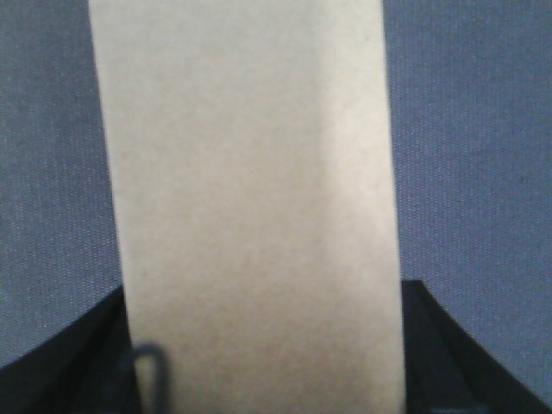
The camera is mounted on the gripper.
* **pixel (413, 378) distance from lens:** 7.1 cm.
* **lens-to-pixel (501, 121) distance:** 23.1 cm.
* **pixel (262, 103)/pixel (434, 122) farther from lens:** Pixel (434, 122).
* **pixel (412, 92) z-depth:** 23.0 cm.
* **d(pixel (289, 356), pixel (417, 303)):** 3.4 cm.
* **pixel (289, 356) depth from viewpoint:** 7.3 cm.
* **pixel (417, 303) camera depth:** 9.2 cm.
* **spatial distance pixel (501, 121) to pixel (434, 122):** 3.6 cm.
